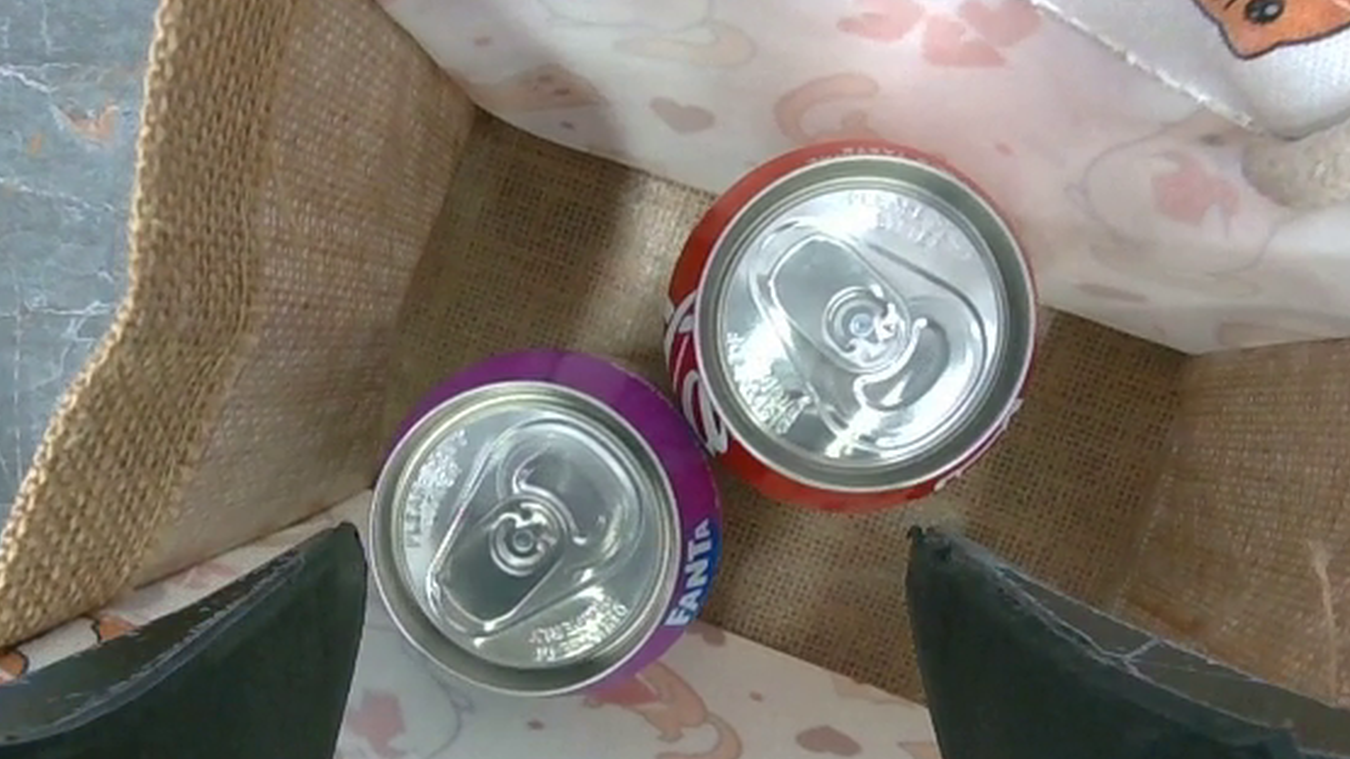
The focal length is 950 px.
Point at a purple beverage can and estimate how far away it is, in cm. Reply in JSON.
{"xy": [543, 521], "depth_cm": 16.2}
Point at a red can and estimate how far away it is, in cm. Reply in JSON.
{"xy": [852, 305], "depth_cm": 15.2}
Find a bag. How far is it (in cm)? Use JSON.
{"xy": [436, 152], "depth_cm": 22.1}
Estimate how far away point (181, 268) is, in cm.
14.0
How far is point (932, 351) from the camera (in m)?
0.152
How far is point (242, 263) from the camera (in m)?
0.154
